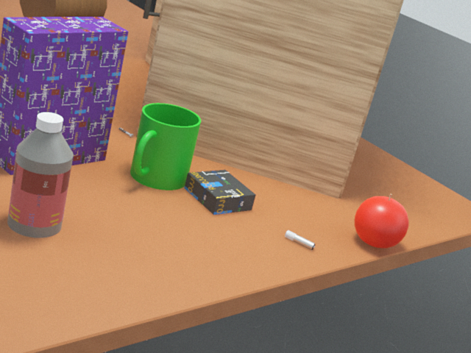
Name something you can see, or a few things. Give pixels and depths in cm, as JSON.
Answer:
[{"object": "bottle", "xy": [40, 180], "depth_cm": 96.9}, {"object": "mug", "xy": [165, 146], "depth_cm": 117.1}]

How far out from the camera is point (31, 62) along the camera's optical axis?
1.072 metres

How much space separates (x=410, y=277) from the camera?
95.72 inches

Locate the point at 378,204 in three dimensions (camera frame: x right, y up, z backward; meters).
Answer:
(0.204, -0.040, -1.162)

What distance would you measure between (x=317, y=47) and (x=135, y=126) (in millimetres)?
355

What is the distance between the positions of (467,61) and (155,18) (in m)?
3.971

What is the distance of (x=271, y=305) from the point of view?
2.119 metres

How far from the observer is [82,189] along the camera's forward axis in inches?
45.07

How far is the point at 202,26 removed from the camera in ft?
4.129

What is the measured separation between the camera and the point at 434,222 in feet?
4.333

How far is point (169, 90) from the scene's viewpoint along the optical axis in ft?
4.293

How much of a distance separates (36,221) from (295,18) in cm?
50.0

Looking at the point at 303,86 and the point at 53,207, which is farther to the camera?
the point at 303,86

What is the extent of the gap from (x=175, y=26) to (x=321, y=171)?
32.5cm

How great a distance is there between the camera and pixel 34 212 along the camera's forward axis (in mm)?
986

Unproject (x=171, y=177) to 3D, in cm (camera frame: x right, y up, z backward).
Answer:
(-9.4, -0.2, -119.5)

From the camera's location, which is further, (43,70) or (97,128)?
(97,128)

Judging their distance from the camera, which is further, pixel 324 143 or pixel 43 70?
pixel 324 143
